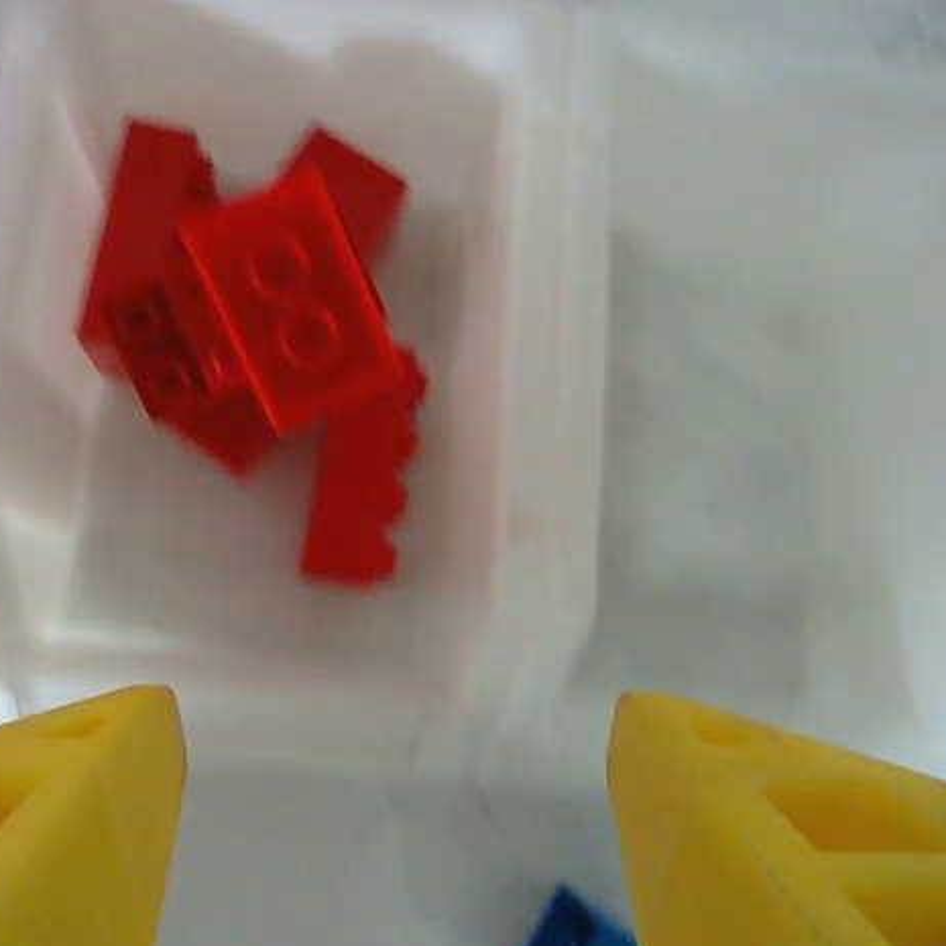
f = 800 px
Prompt: Shifting the blue lego at (576, 942) which way, right or left in the camera view, would widen the horizontal gap between it and the red lego at (367, 192)?
Response: right

Prompt: Panning a tight window horizontally from the red lego at (367, 192) toward the blue lego at (576, 942): is that a pan to the right or left?
Response: right

